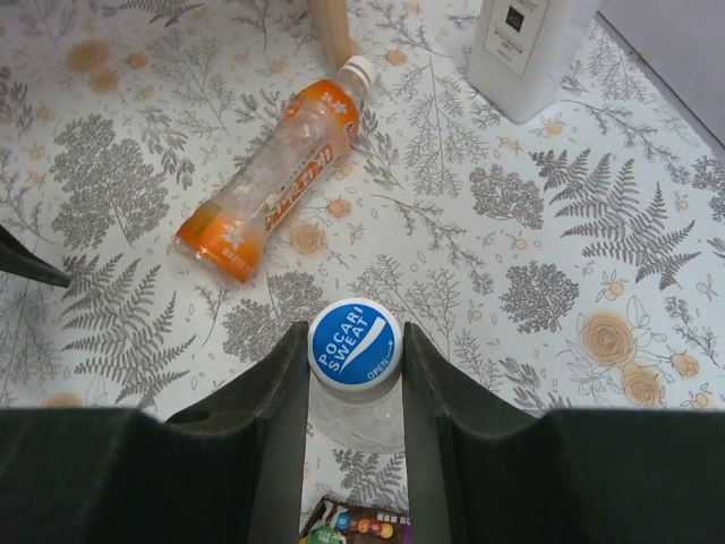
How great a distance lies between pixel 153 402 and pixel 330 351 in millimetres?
284

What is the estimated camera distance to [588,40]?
0.433 meters

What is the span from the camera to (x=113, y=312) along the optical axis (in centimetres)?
36.6

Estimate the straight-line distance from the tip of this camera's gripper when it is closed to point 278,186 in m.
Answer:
0.206

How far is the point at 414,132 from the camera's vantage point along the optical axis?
40.8cm

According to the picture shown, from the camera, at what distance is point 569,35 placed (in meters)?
0.317

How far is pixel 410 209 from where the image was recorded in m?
0.383

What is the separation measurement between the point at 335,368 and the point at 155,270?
324mm

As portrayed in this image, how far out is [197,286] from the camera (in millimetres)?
369

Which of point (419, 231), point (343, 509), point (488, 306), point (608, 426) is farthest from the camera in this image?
point (419, 231)

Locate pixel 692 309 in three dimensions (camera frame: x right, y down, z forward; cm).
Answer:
(25.7, 2.6, 34.3)

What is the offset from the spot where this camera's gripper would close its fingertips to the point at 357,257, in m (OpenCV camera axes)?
(-0.003, -0.035, 0.221)

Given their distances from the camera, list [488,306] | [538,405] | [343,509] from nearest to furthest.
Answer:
[343,509] → [538,405] → [488,306]

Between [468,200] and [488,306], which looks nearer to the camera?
[488,306]

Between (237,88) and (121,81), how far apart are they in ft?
0.401

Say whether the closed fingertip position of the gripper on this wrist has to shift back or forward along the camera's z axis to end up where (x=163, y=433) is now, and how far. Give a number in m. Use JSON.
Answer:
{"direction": "back", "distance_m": 0.116}

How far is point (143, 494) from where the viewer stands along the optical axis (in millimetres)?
31

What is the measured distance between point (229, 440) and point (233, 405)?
48mm

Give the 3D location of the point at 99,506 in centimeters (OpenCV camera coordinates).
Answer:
(-1.8, 1.6, 3.1)

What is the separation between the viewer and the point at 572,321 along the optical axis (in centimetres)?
34.5

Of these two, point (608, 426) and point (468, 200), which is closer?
point (608, 426)

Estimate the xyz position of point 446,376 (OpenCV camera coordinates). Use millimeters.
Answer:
(18, 22, 97)

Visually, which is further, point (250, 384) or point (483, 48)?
point (483, 48)

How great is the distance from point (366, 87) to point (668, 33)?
284 mm

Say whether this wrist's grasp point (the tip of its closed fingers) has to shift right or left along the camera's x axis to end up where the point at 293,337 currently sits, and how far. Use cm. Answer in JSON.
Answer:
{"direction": "left", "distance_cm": 1.8}

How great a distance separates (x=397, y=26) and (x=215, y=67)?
0.617ft

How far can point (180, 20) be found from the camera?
46.8 cm
